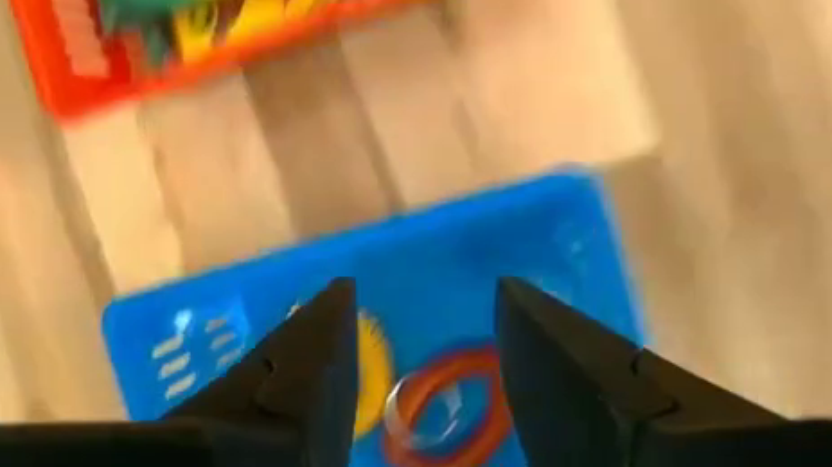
The blue basket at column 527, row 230 within 50 mm of the fingers' ends? True or false?
False
